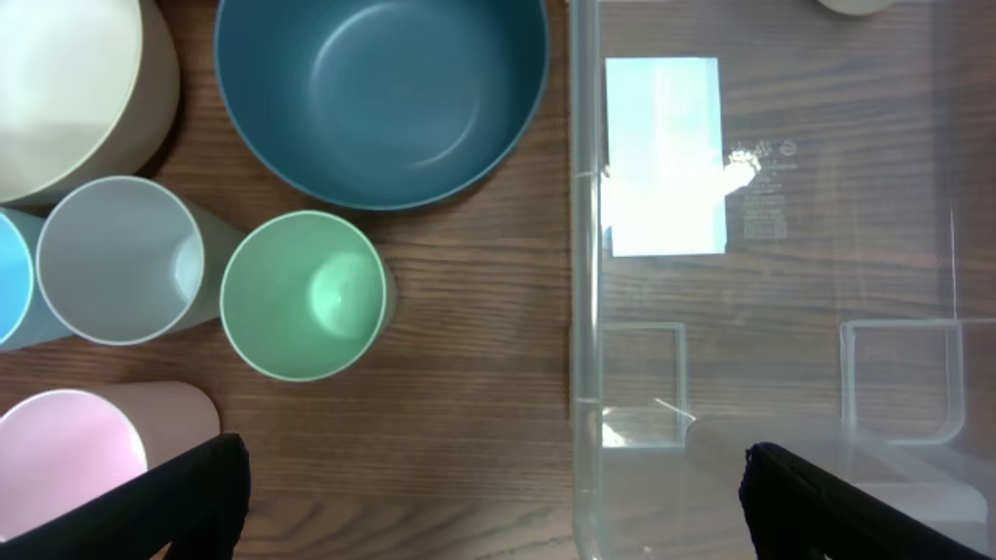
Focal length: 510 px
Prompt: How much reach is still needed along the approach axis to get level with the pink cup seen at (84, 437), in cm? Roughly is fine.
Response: About 13 cm.

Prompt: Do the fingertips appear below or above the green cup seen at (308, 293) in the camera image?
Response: Below.

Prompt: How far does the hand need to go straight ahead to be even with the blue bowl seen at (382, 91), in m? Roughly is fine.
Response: About 0.26 m.

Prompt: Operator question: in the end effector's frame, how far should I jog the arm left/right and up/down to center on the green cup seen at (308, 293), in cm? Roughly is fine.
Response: Left: 12 cm / down: 7 cm.

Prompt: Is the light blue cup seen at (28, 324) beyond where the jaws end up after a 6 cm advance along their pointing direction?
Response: Yes.

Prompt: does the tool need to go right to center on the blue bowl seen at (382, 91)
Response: No.

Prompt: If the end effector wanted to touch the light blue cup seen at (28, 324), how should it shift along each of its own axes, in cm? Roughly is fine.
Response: Left: 22 cm / down: 5 cm / forward: 13 cm.

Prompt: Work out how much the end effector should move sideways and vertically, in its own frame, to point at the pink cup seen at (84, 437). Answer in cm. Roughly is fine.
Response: Left: 22 cm / down: 12 cm.

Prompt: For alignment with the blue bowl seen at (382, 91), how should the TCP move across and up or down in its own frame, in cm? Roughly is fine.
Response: Left: 7 cm / up: 4 cm.

